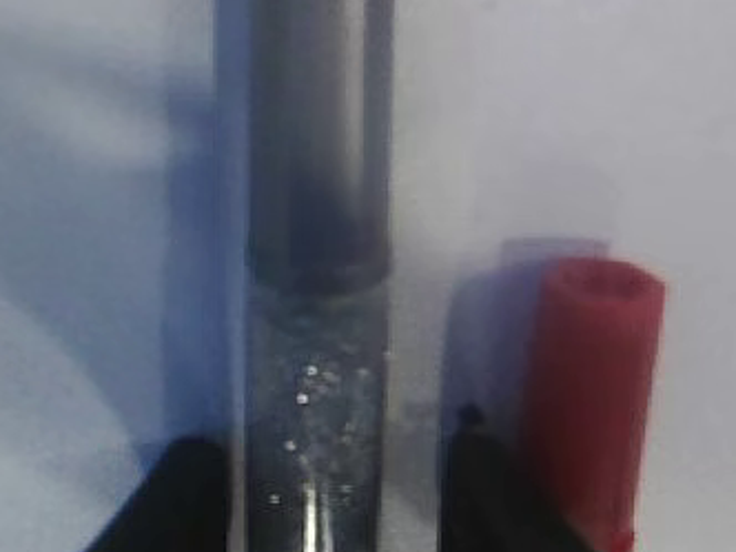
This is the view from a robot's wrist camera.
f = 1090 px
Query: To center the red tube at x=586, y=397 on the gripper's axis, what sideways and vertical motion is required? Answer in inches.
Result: Right: 1 inch, up: 1 inch
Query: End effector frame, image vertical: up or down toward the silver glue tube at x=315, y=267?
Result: Up
